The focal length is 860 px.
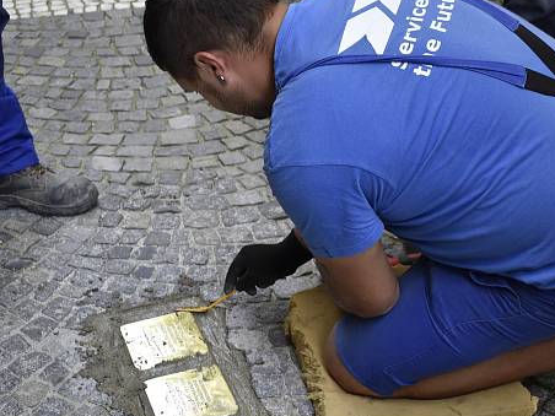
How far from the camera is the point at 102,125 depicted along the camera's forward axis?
14.4ft

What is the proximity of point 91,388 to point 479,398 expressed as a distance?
128 centimetres

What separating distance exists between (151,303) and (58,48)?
7.70 ft

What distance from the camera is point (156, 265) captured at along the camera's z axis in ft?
11.3

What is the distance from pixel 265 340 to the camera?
309 cm

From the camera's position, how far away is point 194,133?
4.30 meters

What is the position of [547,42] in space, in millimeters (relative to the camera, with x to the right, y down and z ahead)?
(771, -474, 2491)

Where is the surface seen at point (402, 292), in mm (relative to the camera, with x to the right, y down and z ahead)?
(383, 261, 2647)

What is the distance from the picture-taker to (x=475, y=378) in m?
2.65

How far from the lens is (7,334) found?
3136 mm

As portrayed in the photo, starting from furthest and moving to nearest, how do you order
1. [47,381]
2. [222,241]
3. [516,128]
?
[222,241], [47,381], [516,128]

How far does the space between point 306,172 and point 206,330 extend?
1139mm

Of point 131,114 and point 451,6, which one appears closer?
point 451,6

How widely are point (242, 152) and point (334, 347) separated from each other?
1595 mm

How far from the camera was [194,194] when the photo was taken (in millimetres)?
3860

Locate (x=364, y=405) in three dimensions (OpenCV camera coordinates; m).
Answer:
(0.27, 0.62, 2.67)

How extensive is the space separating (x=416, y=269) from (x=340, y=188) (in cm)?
62

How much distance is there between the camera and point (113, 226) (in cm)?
368

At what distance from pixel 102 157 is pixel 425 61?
2282 mm

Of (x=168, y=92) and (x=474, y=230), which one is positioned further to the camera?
(x=168, y=92)

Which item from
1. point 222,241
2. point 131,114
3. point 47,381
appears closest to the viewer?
point 47,381

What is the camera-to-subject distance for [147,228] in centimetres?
366

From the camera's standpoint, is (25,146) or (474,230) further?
(25,146)
